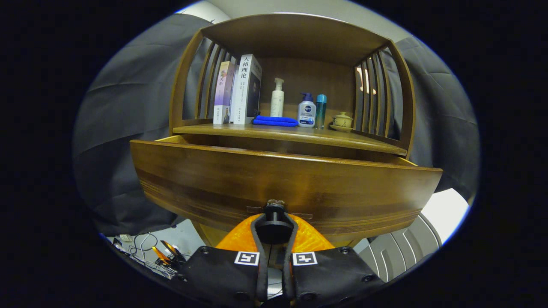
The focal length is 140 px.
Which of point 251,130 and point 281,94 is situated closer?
point 251,130

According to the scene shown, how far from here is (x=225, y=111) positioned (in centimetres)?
38.9

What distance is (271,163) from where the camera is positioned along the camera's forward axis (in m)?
0.136

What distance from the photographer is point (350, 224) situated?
151 mm

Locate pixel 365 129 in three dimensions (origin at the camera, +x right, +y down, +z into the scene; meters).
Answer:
(0.325, -0.130, 0.433)

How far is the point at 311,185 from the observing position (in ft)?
0.460

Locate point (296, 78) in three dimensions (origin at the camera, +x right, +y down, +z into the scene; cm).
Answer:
(8.3, -39.5, 50.1)

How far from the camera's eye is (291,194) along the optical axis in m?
0.146

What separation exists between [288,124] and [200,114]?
277 millimetres

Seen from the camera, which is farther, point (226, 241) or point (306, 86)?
point (306, 86)

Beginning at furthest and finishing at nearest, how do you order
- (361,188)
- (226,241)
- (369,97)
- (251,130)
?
(369,97) → (251,130) → (361,188) → (226,241)

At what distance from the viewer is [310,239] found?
89mm

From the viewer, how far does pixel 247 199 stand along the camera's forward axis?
154 mm

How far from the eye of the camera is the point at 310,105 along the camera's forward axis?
1.418ft

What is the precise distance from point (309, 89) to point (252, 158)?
0.528m

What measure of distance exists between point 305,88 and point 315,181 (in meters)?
0.531

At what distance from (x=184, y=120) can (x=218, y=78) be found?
18.3 centimetres

